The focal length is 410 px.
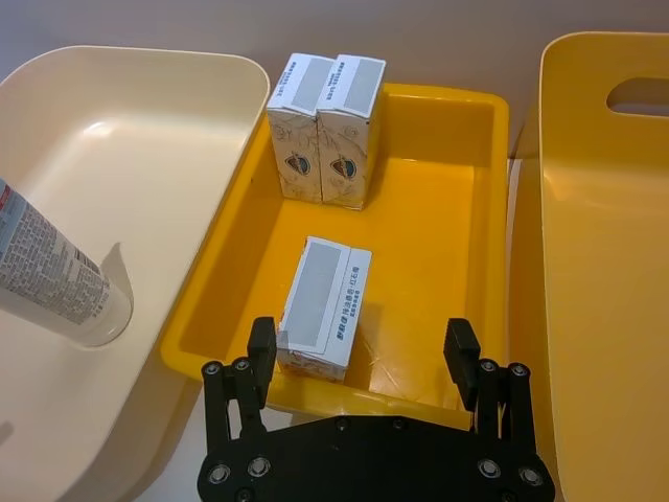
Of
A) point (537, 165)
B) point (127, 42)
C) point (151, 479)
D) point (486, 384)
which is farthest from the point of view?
point (127, 42)

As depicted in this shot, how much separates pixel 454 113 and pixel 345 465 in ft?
0.915

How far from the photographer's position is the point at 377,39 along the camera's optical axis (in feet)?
1.000

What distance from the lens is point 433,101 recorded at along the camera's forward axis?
31.3cm

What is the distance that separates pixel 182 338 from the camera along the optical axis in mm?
226

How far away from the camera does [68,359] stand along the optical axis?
30.0 centimetres

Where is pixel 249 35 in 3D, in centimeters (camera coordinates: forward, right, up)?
(32.8, -7.0, 17.4)

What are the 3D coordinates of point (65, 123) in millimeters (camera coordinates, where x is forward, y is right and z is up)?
(408, -272, 127)

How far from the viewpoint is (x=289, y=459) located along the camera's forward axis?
111 mm

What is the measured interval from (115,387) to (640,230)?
0.408 meters

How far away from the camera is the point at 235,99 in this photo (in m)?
0.374

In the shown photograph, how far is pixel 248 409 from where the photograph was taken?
0.136 m

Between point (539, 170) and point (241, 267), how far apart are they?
19.5 cm

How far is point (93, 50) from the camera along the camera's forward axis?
1.219 ft

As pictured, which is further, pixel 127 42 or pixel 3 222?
pixel 127 42

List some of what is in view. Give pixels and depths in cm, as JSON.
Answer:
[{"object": "lone carton", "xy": [325, 303], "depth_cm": 19.3}, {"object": "small yellow tray", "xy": [439, 209], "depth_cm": 33.8}]

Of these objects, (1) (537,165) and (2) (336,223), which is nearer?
(1) (537,165)

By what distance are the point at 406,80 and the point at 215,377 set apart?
0.900 ft
